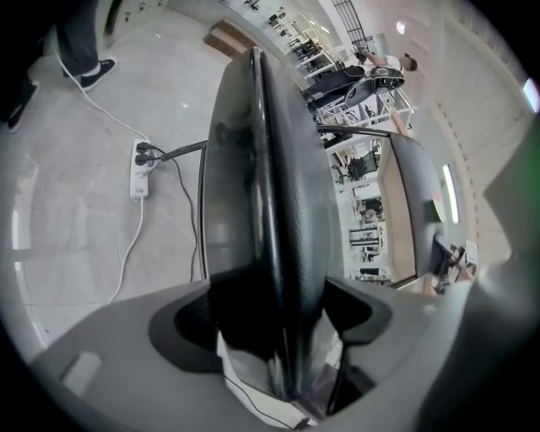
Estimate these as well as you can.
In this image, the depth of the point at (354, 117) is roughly 5.4 ft.
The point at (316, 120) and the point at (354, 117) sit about 2.3 ft from each other.
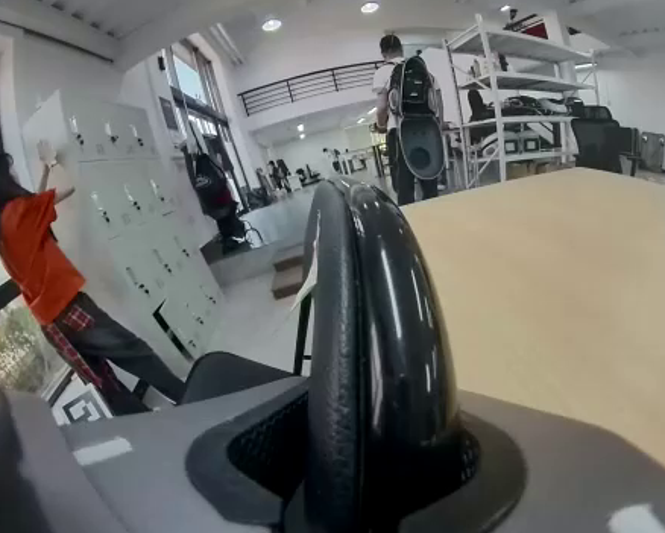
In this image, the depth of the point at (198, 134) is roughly 6.6 ft.
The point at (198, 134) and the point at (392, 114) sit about 6.4 ft from each other.
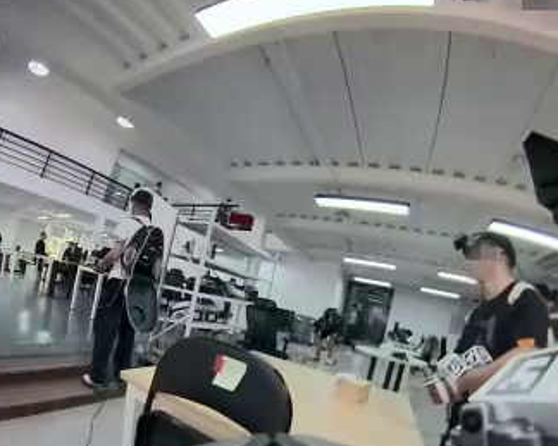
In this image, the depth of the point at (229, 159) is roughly 11.8 ft.
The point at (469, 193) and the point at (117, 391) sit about 13.0 ft from each other.
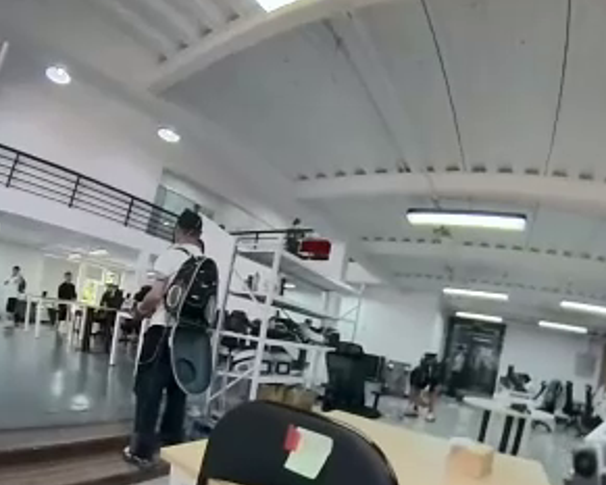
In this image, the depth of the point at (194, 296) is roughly 6.2 ft.
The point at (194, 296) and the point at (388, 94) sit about 6.2 ft from each other.
